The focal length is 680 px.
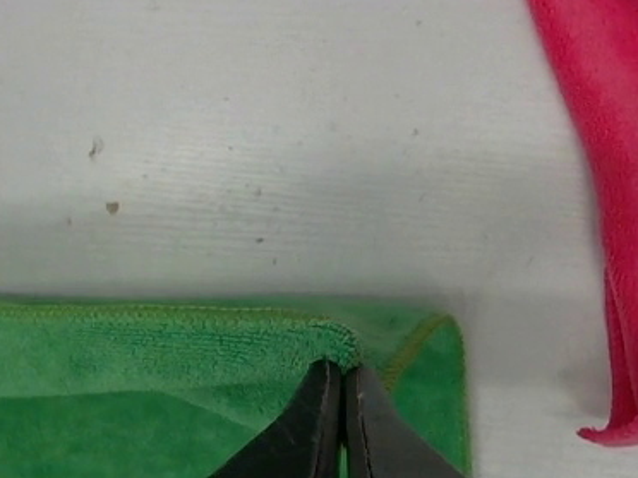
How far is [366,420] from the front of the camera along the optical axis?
0.105 metres

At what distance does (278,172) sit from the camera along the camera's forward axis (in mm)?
287

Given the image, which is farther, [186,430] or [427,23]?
[186,430]

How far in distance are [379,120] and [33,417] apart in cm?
21.0

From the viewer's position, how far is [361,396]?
0.386ft

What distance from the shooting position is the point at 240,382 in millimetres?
178

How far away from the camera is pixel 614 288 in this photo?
238 millimetres

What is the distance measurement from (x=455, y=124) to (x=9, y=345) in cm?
17.9

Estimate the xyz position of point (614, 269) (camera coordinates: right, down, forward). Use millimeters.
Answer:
(106, 11, 236)

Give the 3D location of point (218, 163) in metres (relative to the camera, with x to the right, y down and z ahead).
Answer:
(-0.042, -0.032, 0.294)

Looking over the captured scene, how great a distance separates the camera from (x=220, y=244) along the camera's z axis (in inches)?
11.60

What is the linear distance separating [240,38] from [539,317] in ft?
0.547

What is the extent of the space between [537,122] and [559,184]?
25 millimetres

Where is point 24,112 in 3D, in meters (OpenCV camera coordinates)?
(-0.135, -0.058, 0.320)

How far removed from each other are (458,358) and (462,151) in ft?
0.268

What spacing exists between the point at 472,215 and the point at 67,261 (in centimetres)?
18.4

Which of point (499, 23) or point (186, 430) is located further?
point (186, 430)

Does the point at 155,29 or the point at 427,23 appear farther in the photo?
the point at 155,29

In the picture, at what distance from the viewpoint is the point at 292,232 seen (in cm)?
28.5

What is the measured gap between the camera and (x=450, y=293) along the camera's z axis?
0.267 metres

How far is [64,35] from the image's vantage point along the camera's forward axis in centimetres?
31.3

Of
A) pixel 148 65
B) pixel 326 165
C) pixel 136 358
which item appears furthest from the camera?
pixel 148 65

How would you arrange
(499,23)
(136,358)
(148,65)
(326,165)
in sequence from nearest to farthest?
(136,358), (499,23), (326,165), (148,65)
